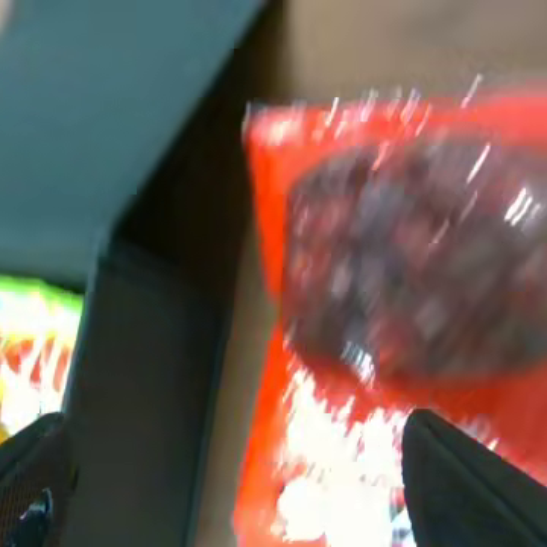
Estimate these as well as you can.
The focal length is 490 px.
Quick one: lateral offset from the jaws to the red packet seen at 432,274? Right: 6.0 cm
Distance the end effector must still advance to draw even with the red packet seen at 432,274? ~6.1 cm
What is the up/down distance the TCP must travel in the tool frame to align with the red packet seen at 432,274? Up: 1.0 cm
